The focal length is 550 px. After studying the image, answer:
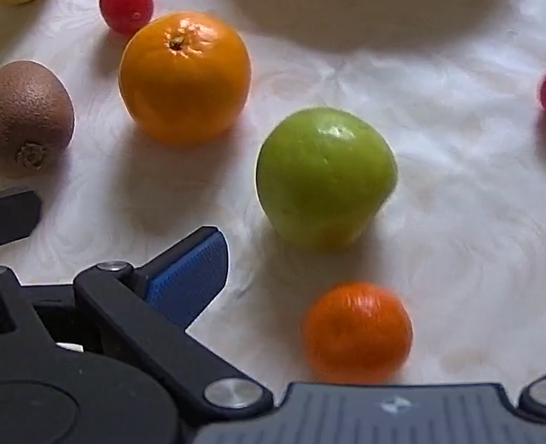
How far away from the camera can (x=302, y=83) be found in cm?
24.7

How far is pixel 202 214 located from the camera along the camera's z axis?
0.228 metres

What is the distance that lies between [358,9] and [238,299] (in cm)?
15.5

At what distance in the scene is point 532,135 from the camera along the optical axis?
0.219 metres

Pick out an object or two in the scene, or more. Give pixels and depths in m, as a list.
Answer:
- green round fruit (324, 177): 0.179 m
- small mandarin (356, 333): 0.171 m

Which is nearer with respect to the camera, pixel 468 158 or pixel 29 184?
pixel 468 158

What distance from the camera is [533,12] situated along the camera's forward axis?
0.803 ft

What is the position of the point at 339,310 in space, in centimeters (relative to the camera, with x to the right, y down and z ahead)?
(2.0, 2.9, 17.6)

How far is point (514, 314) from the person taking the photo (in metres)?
0.192

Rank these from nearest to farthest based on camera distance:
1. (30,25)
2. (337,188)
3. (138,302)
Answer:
(138,302)
(337,188)
(30,25)

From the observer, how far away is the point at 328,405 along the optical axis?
0.201 feet

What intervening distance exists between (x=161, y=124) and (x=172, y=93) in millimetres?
16

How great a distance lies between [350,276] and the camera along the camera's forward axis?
20.9 centimetres

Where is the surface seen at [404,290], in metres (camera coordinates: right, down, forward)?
(0.048, 0.027, 0.203)

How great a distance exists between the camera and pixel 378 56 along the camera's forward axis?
0.247 m

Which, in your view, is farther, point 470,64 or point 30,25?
point 30,25

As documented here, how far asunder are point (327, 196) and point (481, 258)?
0.070 m

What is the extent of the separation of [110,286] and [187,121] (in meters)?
0.135
